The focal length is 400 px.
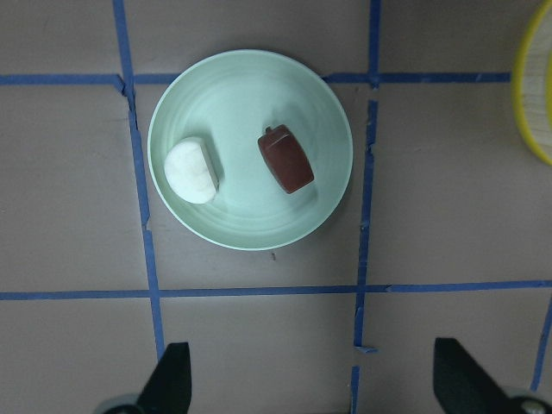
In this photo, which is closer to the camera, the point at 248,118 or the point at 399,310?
the point at 248,118

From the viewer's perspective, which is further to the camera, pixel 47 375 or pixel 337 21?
pixel 47 375

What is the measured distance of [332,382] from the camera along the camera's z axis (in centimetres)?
51.4

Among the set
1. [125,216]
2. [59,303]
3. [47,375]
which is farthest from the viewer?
[47,375]

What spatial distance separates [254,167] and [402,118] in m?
0.159

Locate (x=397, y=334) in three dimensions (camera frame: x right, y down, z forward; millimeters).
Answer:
(147, 155, 494)

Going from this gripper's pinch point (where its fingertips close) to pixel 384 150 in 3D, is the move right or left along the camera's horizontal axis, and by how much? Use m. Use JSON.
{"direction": "right", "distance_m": 0.098}

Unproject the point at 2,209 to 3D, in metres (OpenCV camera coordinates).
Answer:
(-0.293, 0.001, 0.422)

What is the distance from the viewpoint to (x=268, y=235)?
42.8 centimetres

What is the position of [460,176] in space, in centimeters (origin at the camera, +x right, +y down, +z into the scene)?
(19.6, -3.5, 43.1)

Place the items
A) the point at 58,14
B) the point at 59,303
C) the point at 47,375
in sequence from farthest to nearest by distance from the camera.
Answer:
the point at 47,375 → the point at 59,303 → the point at 58,14

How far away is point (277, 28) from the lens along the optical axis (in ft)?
1.236

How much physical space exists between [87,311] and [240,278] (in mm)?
183

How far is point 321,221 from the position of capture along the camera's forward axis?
16.21 inches

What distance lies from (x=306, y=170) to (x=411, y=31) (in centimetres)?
16.7

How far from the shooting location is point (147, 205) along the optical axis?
0.428m

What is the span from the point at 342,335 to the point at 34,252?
368mm

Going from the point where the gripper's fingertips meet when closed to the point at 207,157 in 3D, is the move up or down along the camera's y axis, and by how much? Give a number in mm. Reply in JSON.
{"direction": "up", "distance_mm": 107}

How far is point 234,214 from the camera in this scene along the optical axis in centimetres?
42.9

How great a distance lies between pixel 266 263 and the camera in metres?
0.455

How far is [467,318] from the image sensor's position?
490 mm

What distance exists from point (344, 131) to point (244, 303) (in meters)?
0.229

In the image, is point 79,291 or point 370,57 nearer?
point 370,57

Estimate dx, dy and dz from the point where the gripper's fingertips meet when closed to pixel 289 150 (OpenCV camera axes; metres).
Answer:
(-0.002, -0.111, 0.209)

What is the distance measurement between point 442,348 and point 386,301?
0.353 meters

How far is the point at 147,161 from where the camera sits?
0.412 meters

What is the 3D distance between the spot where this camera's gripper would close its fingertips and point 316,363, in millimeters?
371
